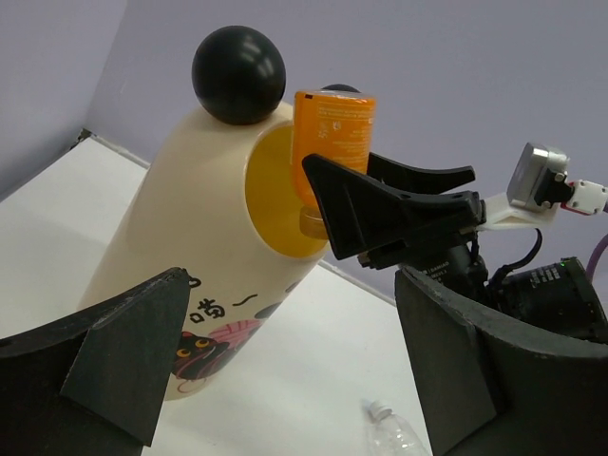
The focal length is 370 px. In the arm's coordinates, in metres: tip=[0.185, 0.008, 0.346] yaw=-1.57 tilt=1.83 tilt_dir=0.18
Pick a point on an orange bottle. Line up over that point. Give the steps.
Orange bottle: pixel (332, 121)
Spot straight below the gripper: below the picture
Error right in the picture ≈ 0.009 m
Error up in the picture ≈ 0.146 m
Picture right, in the arm's axes = (cos(yaw), sin(yaw)) = (cos(-1.57), sin(-1.57)) = (0.001, -1.000)
Picture up, in the arm's axes = (-sin(yaw), cos(yaw)) = (1.000, 0.001)
Move = error right × picture right + error up × picture up = 0.009 × (0.001, -1.000) + 0.146 × (1.000, 0.001) = (0.146, -0.009) m
New position = tip + move = (0.185, 0.008) + (0.146, -0.009) = (0.331, -0.001) m
Distance to move = √(0.146² + (-0.009)²) = 0.146 m
Already lined up (within 0.02 m)? 0.146 ≥ 0.02, so no
